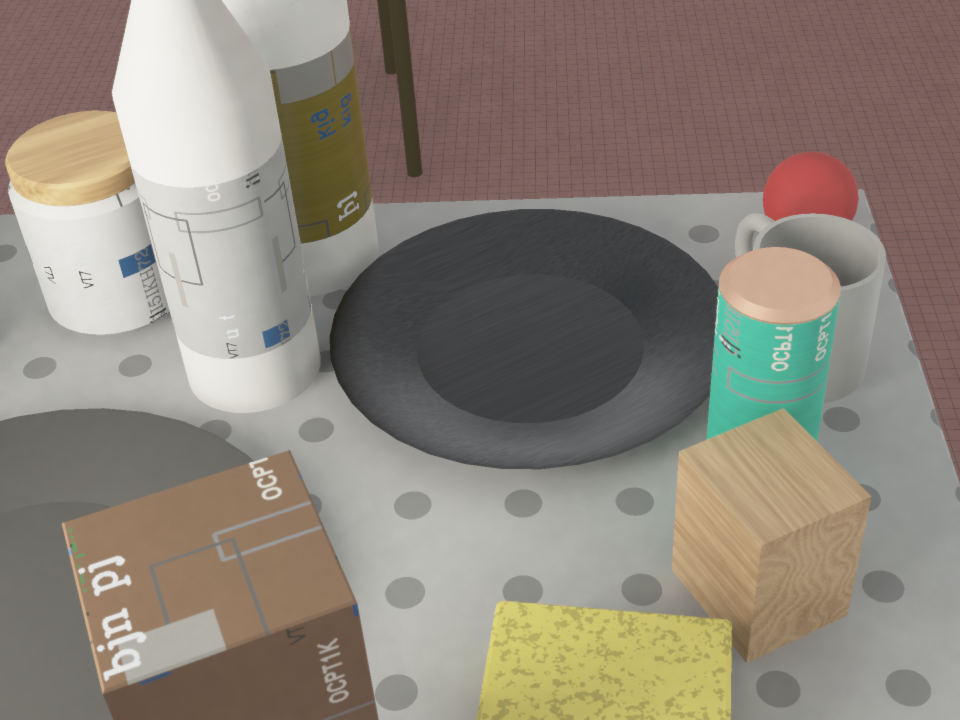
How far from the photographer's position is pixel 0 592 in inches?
25.80

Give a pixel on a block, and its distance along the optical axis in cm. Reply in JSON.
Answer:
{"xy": [767, 532], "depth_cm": 55.8}

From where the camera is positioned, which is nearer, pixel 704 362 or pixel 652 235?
pixel 704 362

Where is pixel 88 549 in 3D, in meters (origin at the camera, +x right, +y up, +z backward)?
(-0.121, -0.058, -0.415)

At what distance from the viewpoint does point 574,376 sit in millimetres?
749

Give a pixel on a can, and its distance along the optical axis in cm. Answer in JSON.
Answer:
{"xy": [772, 339], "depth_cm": 58.7}

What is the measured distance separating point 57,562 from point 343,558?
14.2 cm

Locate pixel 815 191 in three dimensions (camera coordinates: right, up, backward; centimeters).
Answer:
(19.7, 9.9, -79.3)

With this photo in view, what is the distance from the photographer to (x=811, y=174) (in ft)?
2.611

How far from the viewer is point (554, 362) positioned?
0.759 m

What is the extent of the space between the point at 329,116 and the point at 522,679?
34.5 centimetres

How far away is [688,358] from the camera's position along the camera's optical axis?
2.434ft

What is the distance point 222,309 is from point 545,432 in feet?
0.591

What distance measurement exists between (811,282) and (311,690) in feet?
0.985

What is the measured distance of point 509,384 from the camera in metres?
0.747

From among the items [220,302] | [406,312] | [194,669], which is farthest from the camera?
[406,312]

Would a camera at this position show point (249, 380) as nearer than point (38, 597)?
No

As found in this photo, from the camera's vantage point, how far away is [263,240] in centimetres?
68.2

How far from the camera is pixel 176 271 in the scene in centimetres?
69.0
